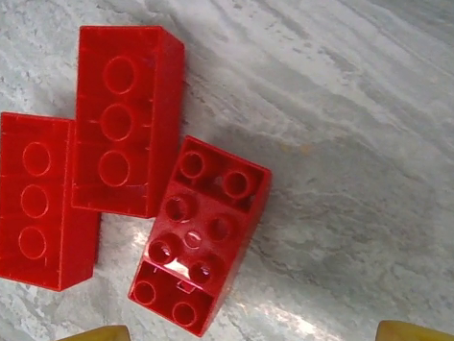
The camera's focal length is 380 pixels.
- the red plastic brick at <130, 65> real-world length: 6.3 cm
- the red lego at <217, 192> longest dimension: 6.2 cm
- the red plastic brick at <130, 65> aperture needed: 3.6 cm
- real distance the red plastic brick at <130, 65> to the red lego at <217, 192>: 5.3 cm
